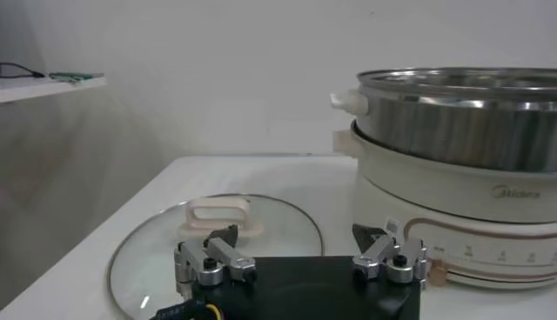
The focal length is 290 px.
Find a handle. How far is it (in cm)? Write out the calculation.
Pixel: (205, 223)
Endpoints: (186, 212), (249, 214)
Span in pixels = sqrt((249 - 186)^2 + (214 - 212)^2) = 63 px
Actual span: about 8.9 cm
Distance = focal length * actual span / span in pixels = 290 * 8.9 / 63 = 41.0 cm
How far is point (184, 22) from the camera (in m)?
0.633
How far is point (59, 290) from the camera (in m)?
0.336
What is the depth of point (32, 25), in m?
0.652
